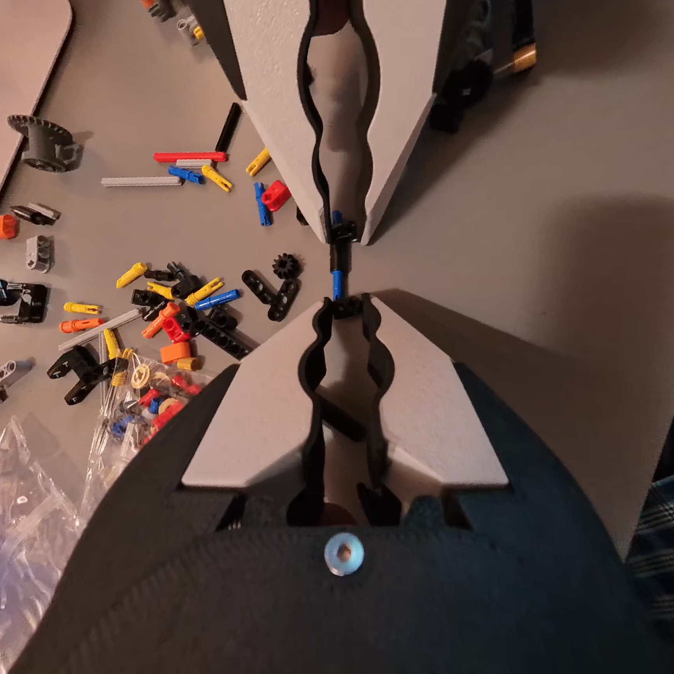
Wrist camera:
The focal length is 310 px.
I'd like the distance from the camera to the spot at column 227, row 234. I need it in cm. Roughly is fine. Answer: 18 centimetres
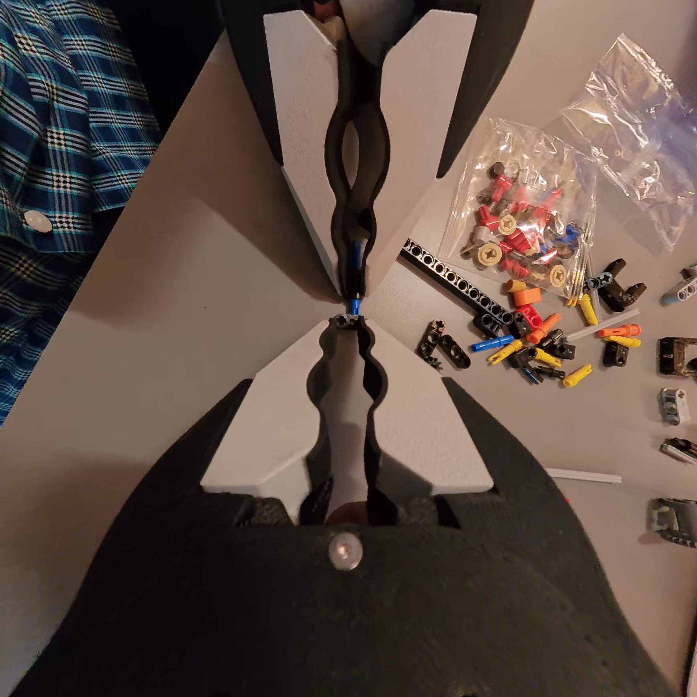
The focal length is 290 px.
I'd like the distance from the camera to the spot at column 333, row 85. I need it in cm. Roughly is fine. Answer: 10 centimetres
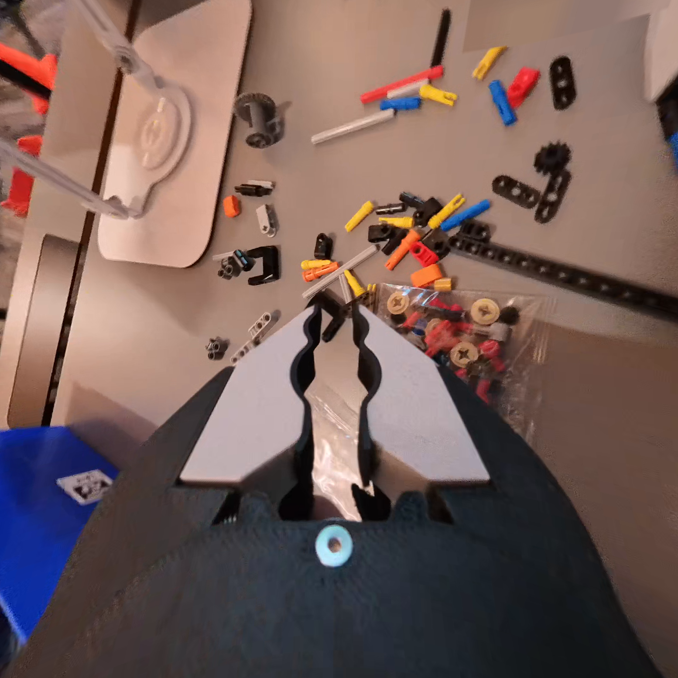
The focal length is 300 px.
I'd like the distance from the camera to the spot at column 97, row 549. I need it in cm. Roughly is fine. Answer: 5 centimetres
